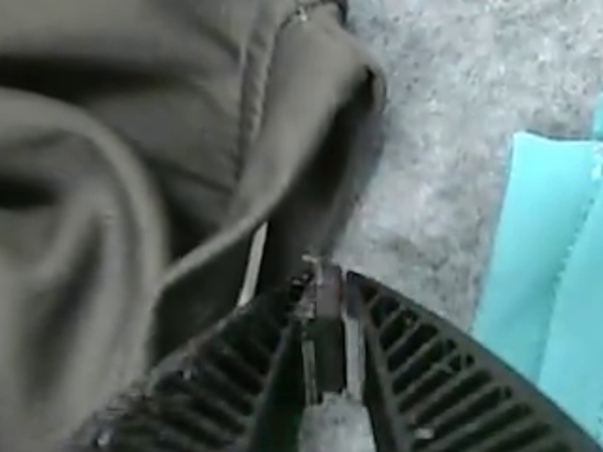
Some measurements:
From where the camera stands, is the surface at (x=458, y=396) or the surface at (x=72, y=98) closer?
The surface at (x=458, y=396)
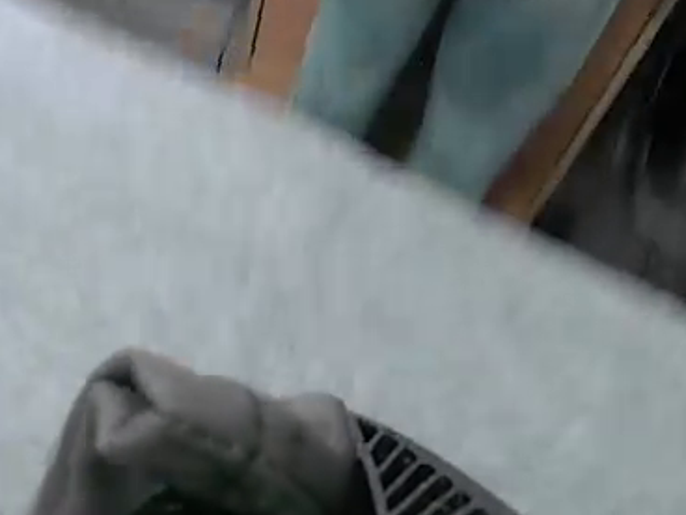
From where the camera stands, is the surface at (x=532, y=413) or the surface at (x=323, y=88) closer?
The surface at (x=532, y=413)
